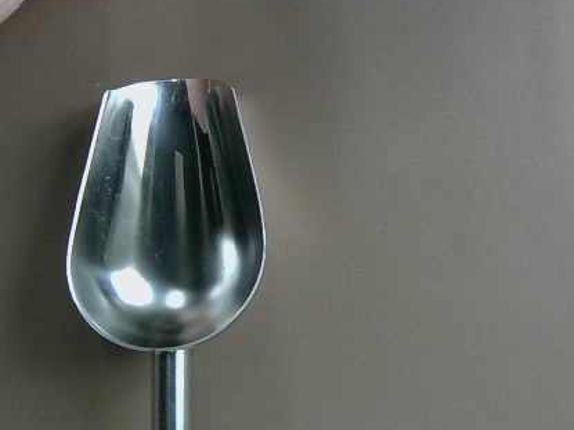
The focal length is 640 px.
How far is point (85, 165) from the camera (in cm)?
35.9
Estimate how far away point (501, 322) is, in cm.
35.4
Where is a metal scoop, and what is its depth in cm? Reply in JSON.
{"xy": [168, 217], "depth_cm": 34.0}
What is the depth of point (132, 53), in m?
0.363
